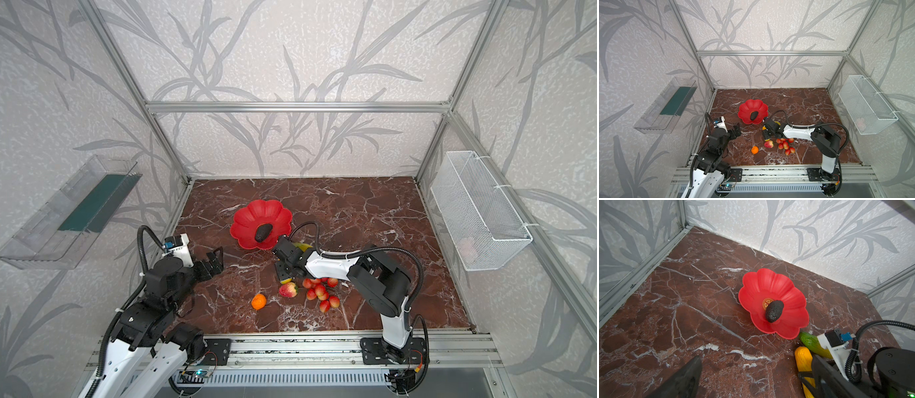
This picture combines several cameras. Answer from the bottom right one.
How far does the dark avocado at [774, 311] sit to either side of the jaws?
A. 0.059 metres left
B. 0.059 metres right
B
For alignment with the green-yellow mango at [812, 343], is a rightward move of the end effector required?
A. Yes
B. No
A
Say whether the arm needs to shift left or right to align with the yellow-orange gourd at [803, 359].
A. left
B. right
B
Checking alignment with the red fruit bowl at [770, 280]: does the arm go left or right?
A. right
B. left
A
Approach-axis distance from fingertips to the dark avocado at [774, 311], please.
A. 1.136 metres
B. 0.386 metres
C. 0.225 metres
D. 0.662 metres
C
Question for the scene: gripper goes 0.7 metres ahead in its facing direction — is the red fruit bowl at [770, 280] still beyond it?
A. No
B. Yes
A
